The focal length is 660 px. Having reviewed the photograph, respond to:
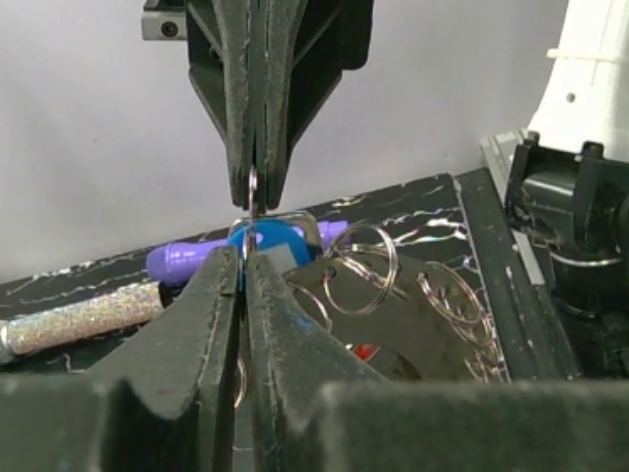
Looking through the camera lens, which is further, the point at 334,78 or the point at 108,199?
the point at 108,199

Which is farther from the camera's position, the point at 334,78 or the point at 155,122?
the point at 155,122

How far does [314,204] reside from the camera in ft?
2.723

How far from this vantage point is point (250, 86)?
0.539 ft

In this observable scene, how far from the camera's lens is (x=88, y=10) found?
69.3 centimetres

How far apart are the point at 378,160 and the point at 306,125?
2.010 ft

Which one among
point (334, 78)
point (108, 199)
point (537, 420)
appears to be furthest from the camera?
point (108, 199)

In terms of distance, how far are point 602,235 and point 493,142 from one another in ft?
1.109

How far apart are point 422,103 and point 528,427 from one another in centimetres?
75.3

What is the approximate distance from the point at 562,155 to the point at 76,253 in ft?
2.219

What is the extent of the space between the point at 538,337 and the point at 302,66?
415 millimetres

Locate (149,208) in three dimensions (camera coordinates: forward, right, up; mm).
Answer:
(853, -217, 37)

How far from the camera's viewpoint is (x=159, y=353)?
0.282 feet

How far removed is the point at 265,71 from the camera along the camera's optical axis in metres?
0.165

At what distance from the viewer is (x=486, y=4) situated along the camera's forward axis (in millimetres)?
698

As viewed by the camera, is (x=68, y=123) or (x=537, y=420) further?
(x=68, y=123)

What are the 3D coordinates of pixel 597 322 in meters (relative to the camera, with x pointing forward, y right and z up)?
(0.522, 0.211, -0.064)

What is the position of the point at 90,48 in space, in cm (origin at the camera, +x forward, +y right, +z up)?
(71.8, -25.5, 21.4)

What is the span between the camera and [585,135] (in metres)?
0.455

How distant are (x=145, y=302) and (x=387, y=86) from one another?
0.359m

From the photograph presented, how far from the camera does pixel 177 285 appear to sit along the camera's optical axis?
0.741 m

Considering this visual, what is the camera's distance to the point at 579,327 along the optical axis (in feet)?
1.738

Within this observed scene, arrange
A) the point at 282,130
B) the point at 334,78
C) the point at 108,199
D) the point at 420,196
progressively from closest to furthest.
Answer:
the point at 282,130 < the point at 334,78 < the point at 420,196 < the point at 108,199
